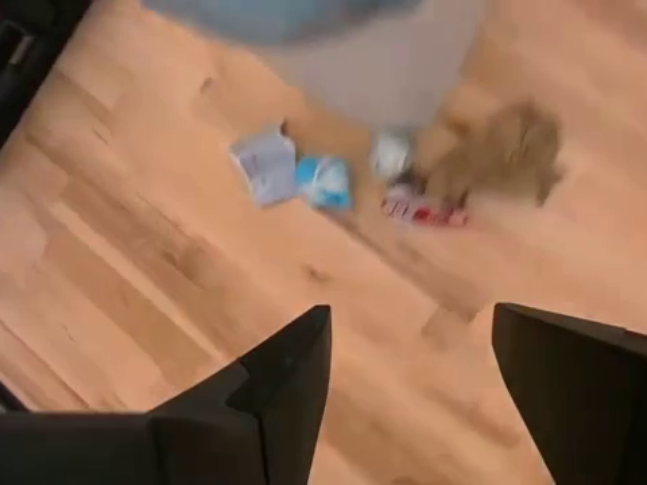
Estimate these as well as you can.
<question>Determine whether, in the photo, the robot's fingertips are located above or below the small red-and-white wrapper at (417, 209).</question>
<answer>The robot's fingertips appear below the small red-and-white wrapper at (417, 209) in the photo.</answer>
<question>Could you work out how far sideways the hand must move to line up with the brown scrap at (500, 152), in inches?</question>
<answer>For the brown scrap at (500, 152): 3.8 in to the right.</answer>
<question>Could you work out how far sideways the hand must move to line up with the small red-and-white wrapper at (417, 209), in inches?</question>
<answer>For the small red-and-white wrapper at (417, 209): 1.2 in to the right.</answer>
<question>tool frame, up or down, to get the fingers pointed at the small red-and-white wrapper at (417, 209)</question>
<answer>To aim directly at the small red-and-white wrapper at (417, 209), the end effector must shift, in its own frame, down.</answer>
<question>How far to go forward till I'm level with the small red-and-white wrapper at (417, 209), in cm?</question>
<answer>27.6 cm more.</answer>
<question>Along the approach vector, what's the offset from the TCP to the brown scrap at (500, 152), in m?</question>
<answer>Approx. 0.273 m.</answer>
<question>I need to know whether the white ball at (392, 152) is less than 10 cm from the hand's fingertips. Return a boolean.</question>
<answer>false</answer>
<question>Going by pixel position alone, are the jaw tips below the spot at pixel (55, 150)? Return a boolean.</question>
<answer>True.</answer>
